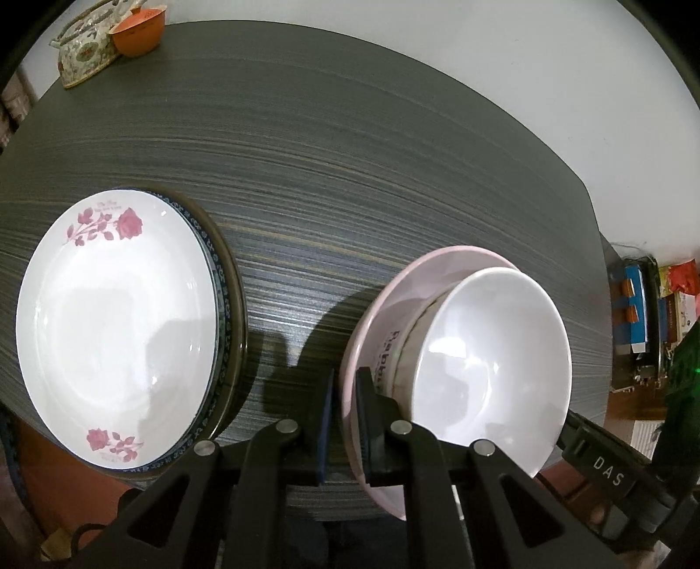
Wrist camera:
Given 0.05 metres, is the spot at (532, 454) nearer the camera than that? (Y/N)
N
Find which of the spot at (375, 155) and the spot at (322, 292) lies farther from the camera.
the spot at (375, 155)
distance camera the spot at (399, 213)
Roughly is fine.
0.22 metres
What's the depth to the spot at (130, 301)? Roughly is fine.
0.13 metres
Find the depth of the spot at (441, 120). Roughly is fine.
0.27 metres
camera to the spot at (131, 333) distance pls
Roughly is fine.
0.13 metres
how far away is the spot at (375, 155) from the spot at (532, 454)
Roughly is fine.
0.27 metres
